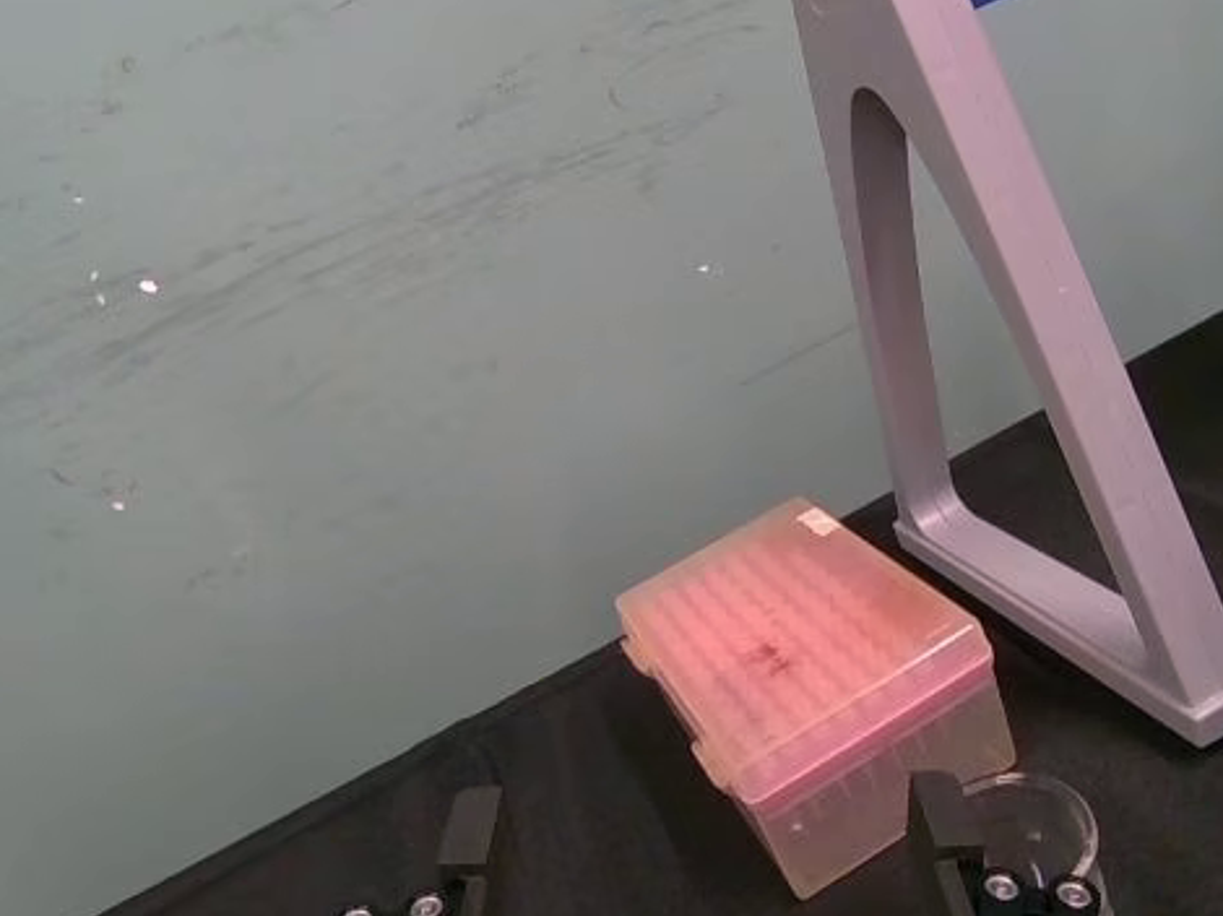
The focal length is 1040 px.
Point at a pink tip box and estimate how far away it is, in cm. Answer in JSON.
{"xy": [823, 675], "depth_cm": 27.4}
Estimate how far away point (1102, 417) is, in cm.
24.8
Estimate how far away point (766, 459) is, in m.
0.75
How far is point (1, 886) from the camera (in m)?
0.69
